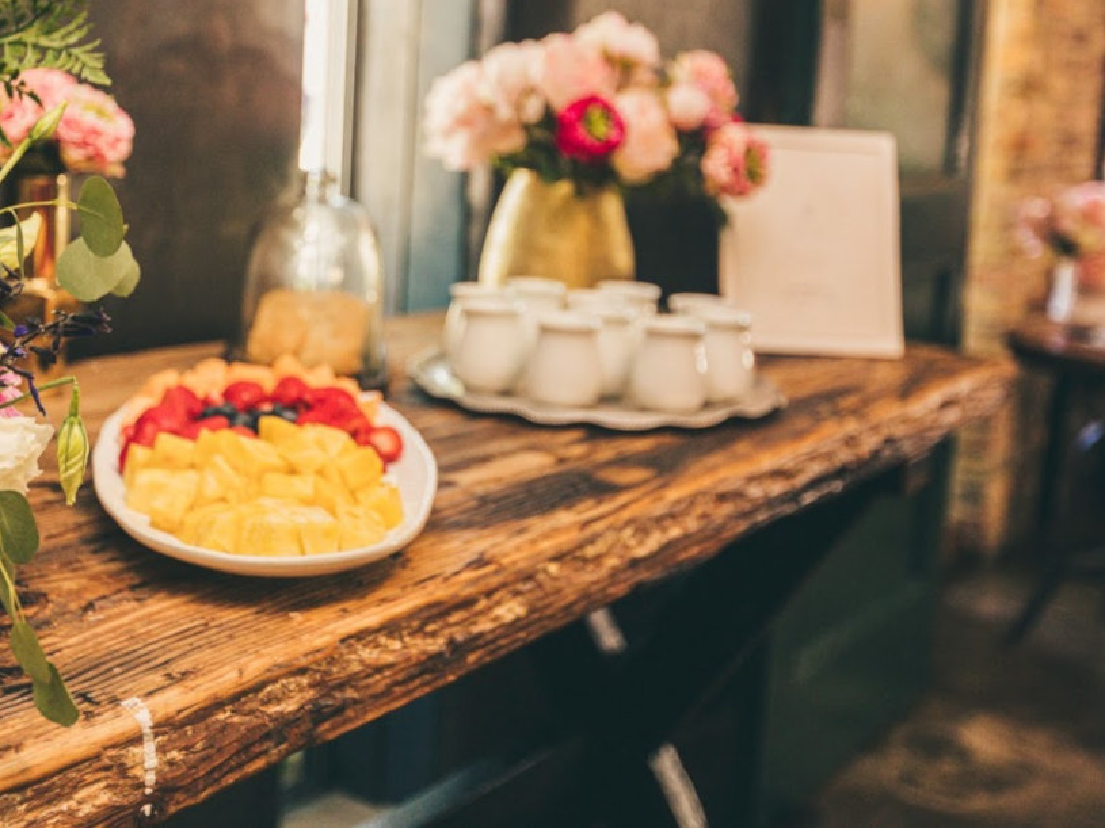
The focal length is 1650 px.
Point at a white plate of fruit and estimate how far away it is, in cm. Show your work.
Pixel: (263, 469)
Opposite edges: (91, 456), (433, 485)
Size in the image = √((433 − 91)² + (485 − 456)²) = 343 px
Real size ≈ 24.0 cm
Distance = focal length × real size / size in the image = 1650 × 24.0 / 343 = 115.5 cm
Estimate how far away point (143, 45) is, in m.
1.637
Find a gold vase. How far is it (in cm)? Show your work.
Pixel: (556, 233)
Opposite edges: (487, 231), (631, 237)
Size in the image = √((631 − 487)² + (237 − 231)²) = 144 px
Real size ≈ 15.6 cm
Distance = focal length × real size / size in the image = 1650 × 15.6 / 144 = 178.8 cm
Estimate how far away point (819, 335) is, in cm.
188.6
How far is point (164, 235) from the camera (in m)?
1.682
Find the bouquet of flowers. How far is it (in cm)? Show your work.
Pixel: (597, 115)
Opposite edges: (427, 95), (766, 148)
Size in the image = √((766 − 427)² + (148 − 95)²) = 343 px
Real size ≈ 35.8 cm
Distance = focal length × real size / size in the image = 1650 × 35.8 / 343 = 172.2 cm
